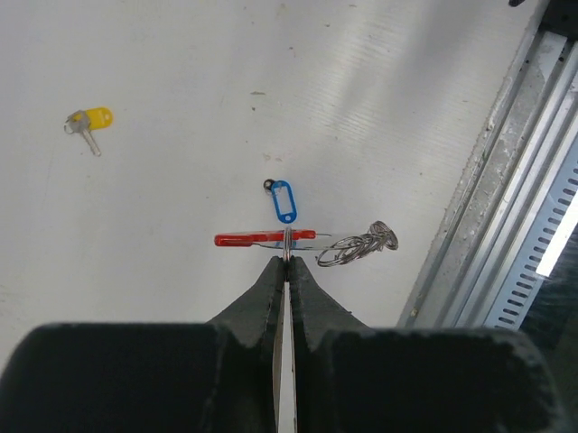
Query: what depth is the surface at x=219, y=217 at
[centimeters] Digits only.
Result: 40.4
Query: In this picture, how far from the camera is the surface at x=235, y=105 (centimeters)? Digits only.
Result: 38.0
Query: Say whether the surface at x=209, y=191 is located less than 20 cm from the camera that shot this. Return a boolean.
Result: False
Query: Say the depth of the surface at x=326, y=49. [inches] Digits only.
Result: 14.2
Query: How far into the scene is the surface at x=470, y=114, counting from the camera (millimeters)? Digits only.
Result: 358
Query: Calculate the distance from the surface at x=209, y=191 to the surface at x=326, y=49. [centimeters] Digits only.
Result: 19.6
